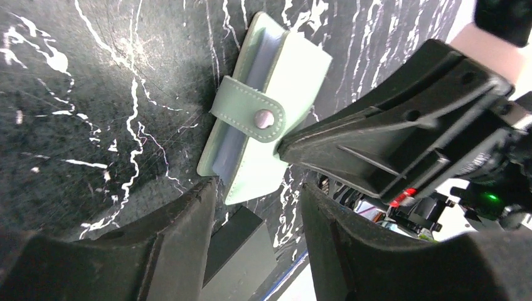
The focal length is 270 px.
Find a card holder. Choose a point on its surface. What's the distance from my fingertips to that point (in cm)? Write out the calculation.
Where the fingertips would meet: pixel (256, 185), depth: about 14.9 cm
Card holder: pixel (246, 106), depth: about 14.1 cm
Ahead = object depth - fingertip depth = 14.1 - 14.9 = -0.8 cm
Right of the fingertips: about -0.5 cm
Down from the fingertips: about -4.2 cm
Distance = sqrt(ahead^2 + right^2 + down^2) = sqrt((-0.8)^2 + (-0.5)^2 + (-4.2)^2) = 4.3 cm
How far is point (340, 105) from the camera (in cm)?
29.8
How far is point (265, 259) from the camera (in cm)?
26.2
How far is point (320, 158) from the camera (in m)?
0.180
